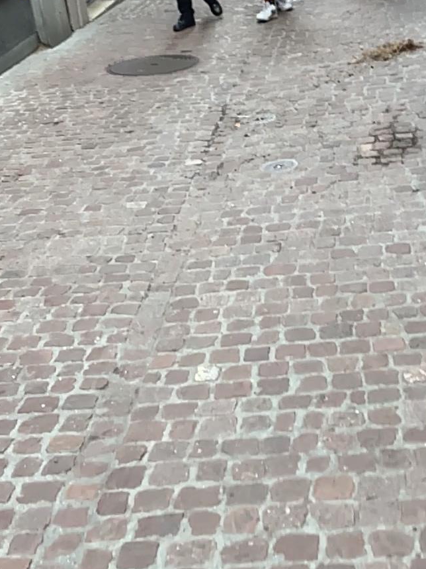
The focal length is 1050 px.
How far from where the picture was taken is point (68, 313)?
3865 mm

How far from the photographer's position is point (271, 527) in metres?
2.56

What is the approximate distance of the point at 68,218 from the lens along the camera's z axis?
4780 mm

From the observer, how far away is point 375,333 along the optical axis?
3.39 metres

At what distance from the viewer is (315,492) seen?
8.72 feet

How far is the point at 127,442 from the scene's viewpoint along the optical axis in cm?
302

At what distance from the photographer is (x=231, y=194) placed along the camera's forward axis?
15.8 ft

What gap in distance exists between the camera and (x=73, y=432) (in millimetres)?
3106

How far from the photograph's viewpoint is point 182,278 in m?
4.02
